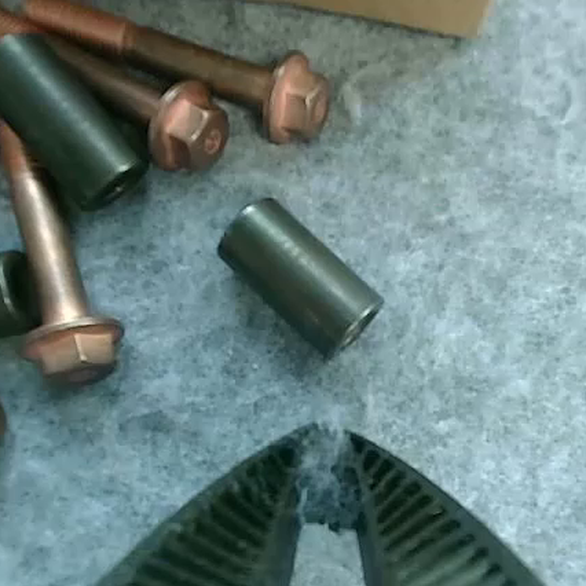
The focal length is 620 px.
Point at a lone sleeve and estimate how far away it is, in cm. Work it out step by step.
Location: (297, 278)
Edge pixels: (234, 217), (359, 333)
Size in the image = sqrt((359 - 234)^2 + (333 - 217)^2) = 171 px
Real size: about 3.5 cm
Distance = focal length * real size / size in the image = 620 * 3.5 / 171 = 12.7 cm
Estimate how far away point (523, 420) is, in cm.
14.0
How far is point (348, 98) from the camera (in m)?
0.150
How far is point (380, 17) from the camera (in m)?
0.150
